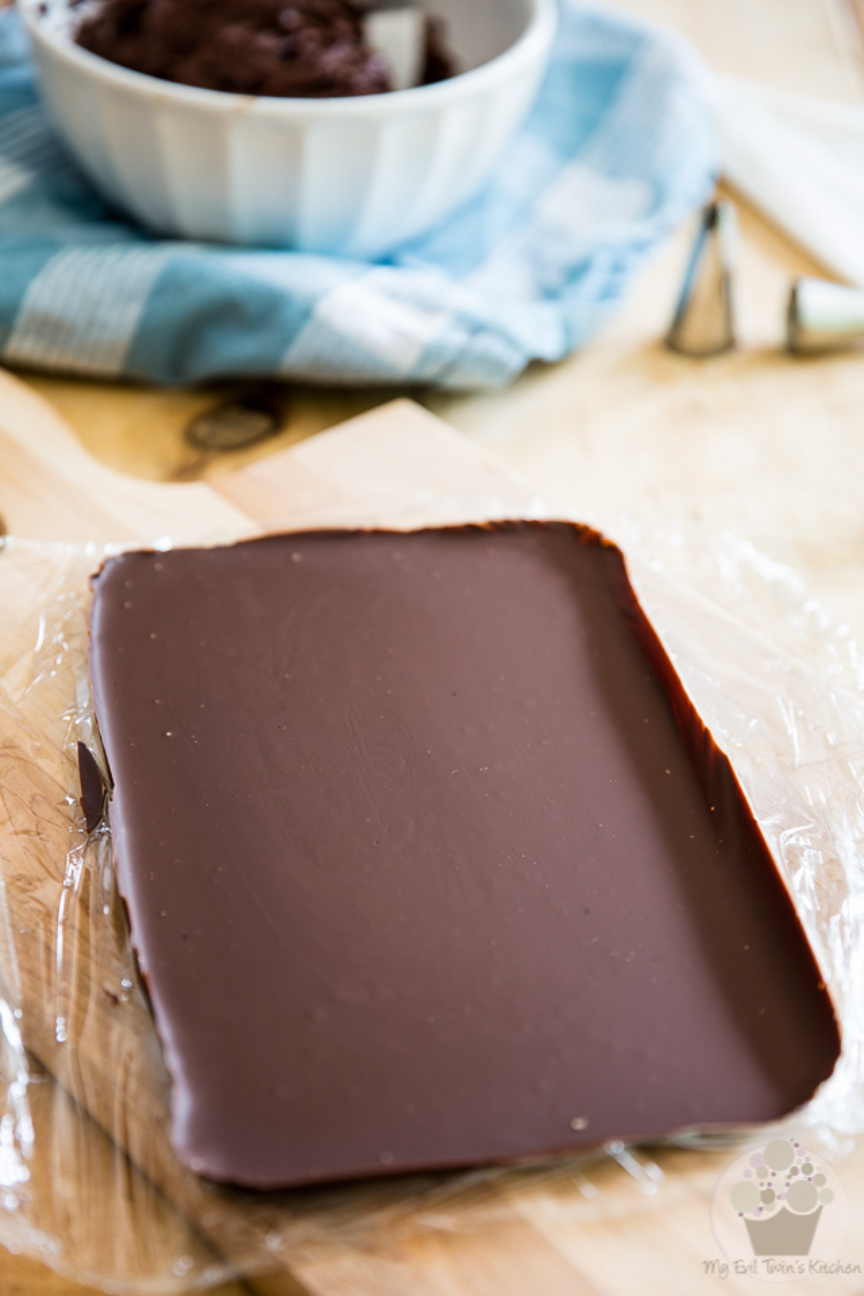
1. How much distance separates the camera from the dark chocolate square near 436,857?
11.2 in
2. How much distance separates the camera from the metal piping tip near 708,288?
17.0 in
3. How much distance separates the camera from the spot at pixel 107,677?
12.1 in
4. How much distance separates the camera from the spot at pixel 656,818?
11.5 in
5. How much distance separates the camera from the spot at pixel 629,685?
12.4 in
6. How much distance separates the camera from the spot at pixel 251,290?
15.5 in
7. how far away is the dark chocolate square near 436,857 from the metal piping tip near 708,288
7.9 in
